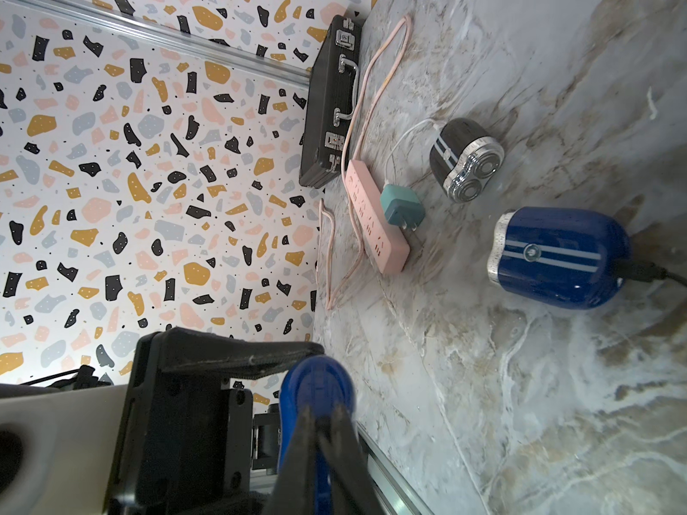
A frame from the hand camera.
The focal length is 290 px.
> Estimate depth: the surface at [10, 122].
The surface at [10, 122] sits about 23.1 inches away.
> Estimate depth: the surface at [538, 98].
The surface at [538, 98] sits about 9.1 inches away.
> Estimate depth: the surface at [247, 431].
The surface at [247, 431] sits about 6.9 inches away.
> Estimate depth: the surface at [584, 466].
The surface at [584, 466] sits about 7.1 inches away.
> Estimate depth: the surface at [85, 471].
The surface at [85, 471] sits about 4.6 inches away.
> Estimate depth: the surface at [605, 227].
The surface at [605, 227] sits about 6.4 inches away.
